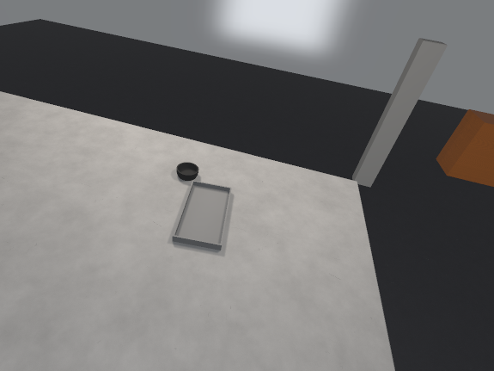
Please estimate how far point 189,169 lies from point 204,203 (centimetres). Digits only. 12.5
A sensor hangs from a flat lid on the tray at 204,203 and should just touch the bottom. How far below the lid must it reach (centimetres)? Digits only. 1.1
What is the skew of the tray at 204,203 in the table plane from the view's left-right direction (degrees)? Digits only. 86
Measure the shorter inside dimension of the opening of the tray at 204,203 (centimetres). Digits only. 8.6
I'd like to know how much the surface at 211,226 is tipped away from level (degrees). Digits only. 0
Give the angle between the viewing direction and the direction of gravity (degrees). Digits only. 53
